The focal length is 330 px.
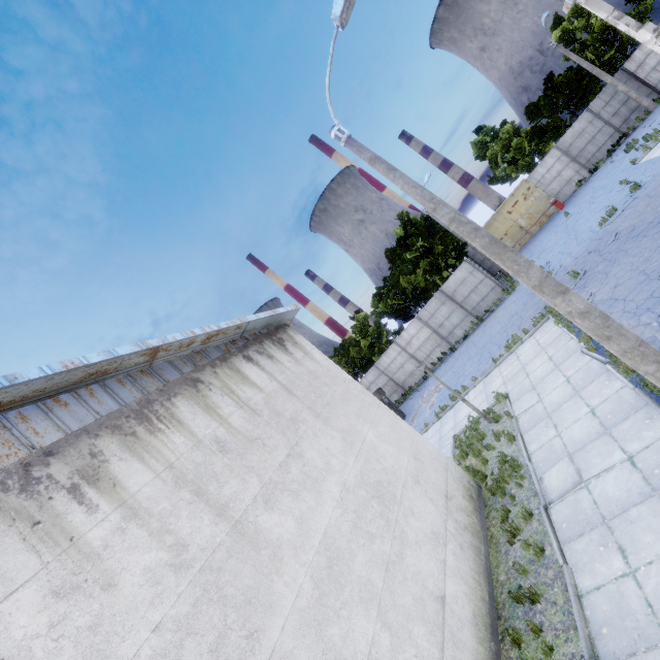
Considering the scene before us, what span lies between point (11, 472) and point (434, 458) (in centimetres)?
932

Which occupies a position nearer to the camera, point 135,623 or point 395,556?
point 135,623

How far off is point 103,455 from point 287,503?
307cm

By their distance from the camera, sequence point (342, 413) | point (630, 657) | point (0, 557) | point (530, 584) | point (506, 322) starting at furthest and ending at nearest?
point (506, 322) → point (342, 413) → point (530, 584) → point (630, 657) → point (0, 557)

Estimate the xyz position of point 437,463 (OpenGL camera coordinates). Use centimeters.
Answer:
(317, -393, -970)

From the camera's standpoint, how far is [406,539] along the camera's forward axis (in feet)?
22.5

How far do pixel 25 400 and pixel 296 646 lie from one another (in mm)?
5050

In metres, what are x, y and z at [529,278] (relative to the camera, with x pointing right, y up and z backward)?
(3.95, 1.01, -6.53)

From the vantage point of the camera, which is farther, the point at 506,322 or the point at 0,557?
the point at 506,322

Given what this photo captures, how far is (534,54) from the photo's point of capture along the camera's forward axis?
76188 millimetres

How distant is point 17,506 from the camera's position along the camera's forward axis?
3914 mm

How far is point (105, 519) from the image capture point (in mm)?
4297

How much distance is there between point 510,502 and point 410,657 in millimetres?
4897

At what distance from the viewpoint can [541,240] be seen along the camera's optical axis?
25.4 metres

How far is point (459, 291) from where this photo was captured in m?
24.5

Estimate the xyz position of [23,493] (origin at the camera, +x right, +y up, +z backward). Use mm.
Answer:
(-3751, -1999, -4035)

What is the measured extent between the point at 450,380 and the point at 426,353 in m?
6.18

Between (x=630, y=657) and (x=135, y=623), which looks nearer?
(x=135, y=623)

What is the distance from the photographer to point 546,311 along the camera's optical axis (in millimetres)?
14633

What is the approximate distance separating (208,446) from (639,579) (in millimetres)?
7202

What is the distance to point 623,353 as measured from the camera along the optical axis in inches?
249

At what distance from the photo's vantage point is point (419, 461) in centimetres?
925

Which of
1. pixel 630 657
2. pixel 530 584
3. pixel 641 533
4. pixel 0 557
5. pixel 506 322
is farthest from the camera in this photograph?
pixel 506 322
